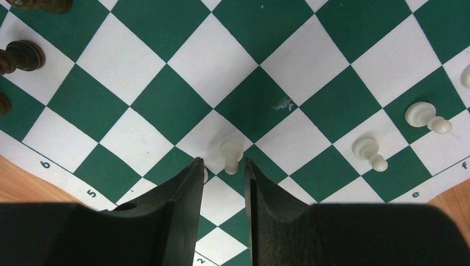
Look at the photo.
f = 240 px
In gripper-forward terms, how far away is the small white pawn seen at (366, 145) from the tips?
Roughly 1.0 centimeters.

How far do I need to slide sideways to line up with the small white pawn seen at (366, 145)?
Estimate: 9.2 centimeters right.

